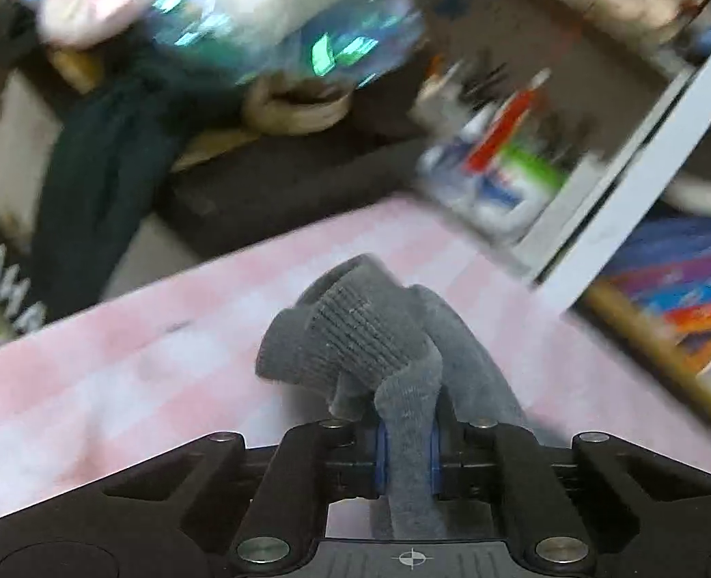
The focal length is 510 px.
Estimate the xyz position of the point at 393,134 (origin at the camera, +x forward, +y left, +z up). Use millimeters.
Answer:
(471, -35, 147)

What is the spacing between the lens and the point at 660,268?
0.54 meters

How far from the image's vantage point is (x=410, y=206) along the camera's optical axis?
52.1 centimetres

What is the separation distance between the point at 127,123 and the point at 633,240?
0.55m

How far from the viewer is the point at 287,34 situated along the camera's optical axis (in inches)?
13.22

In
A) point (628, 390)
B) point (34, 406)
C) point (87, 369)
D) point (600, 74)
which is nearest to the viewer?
point (34, 406)

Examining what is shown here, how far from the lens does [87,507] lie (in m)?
0.07

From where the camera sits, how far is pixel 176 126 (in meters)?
0.30

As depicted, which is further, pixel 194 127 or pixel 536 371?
pixel 536 371

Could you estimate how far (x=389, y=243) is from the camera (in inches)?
16.53

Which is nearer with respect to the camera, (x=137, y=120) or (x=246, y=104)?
(x=137, y=120)

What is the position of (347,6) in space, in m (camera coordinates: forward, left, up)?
(0.373, 0.011, 0.230)

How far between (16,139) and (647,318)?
126.7 cm

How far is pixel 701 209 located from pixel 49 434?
602mm

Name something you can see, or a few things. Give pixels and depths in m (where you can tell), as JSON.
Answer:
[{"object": "pen pot", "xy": [509, 188], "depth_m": 0.572}, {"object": "sweatshirt", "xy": [359, 346]}, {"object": "tablecloth", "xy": [72, 387], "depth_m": 0.168}]

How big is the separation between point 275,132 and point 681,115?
0.39 meters

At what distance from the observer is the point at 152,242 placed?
0.32 meters

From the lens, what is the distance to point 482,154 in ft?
1.78
